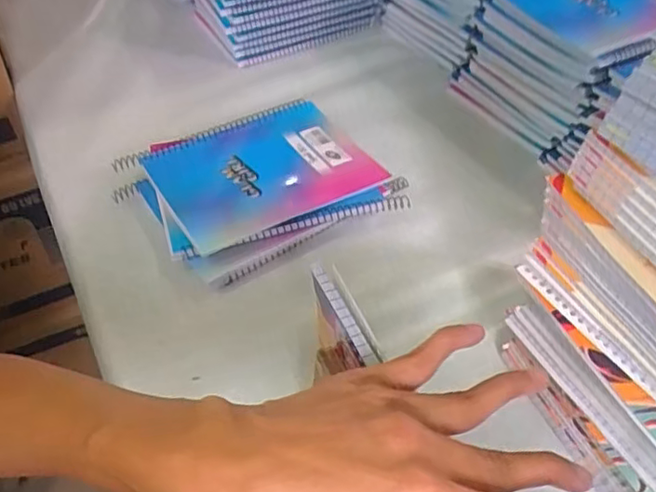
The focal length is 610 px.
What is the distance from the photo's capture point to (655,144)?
28.4cm

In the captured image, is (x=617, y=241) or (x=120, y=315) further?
(x=120, y=315)

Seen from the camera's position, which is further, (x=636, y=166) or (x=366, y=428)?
(x=636, y=166)

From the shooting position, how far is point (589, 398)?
0.389 m

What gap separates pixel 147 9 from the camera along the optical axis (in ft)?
2.742

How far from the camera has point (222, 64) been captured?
746mm

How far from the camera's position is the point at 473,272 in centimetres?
54.3

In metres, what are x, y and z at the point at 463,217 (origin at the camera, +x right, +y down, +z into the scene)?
(0.129, -0.028, 0.595)

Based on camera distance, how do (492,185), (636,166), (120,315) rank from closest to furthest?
(636,166), (120,315), (492,185)

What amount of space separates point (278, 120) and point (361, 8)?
0.257 metres

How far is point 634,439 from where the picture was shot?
0.365 metres

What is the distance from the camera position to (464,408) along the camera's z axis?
0.899 ft

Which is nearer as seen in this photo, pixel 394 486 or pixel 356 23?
pixel 394 486

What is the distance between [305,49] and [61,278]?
51.0 cm

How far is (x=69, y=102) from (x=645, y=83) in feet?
2.265

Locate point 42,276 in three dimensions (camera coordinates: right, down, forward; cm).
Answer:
(-43.6, 4.7, 89.5)

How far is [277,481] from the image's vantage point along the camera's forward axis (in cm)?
22.6

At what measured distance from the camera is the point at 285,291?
509 millimetres

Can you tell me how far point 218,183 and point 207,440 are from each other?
35.3cm

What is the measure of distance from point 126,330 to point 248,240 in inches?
5.11

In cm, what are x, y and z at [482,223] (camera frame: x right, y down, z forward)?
(14.4, -2.1, 58.6)

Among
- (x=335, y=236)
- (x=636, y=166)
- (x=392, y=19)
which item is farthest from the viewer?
(x=392, y=19)

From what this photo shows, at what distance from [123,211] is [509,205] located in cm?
37.1
